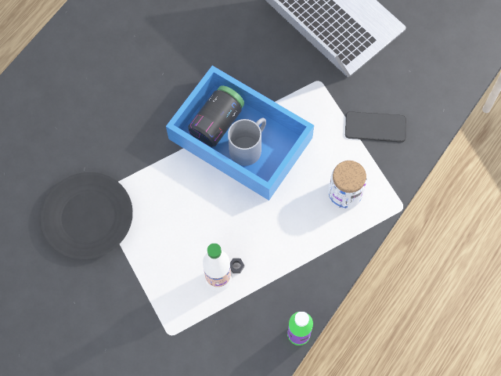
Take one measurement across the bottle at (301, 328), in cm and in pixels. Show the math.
True span ~ 4.9 cm
Edges: (288, 326), (310, 330)
Apparent span = sqrt((310 - 288)**2 + (330 - 326)**2) = 22 px
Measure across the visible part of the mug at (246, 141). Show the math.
True span ~ 11.6 cm
Edges: (246, 119), (246, 165)
Apparent span = 165 - 119 = 46 px
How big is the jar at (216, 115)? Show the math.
True span ~ 14.8 cm
Edges: (198, 139), (235, 91)
Apparent span = sqrt((235 - 198)**2 + (139 - 91)**2) = 61 px
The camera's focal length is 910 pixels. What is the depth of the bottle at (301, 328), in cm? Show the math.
Depth = focal length * true span / apparent span = 910 * 4.9 / 22 = 202.7 cm
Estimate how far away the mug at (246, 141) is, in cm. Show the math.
Depth = focal length * true span / apparent span = 910 * 11.6 / 46 = 229.5 cm
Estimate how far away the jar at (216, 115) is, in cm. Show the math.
Depth = focal length * true span / apparent span = 910 * 14.8 / 61 = 220.8 cm
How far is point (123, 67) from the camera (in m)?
2.35
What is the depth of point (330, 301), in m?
2.12
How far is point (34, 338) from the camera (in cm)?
209.0
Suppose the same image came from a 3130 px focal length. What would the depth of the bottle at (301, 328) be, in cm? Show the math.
Depth = focal length * true span / apparent span = 3130 * 4.9 / 22 = 697.1 cm
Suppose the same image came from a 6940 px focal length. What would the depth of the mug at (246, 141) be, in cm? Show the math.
Depth = focal length * true span / apparent span = 6940 * 11.6 / 46 = 1750.1 cm
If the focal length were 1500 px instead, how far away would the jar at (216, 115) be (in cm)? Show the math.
Depth = focal length * true span / apparent span = 1500 * 14.8 / 61 = 363.9 cm
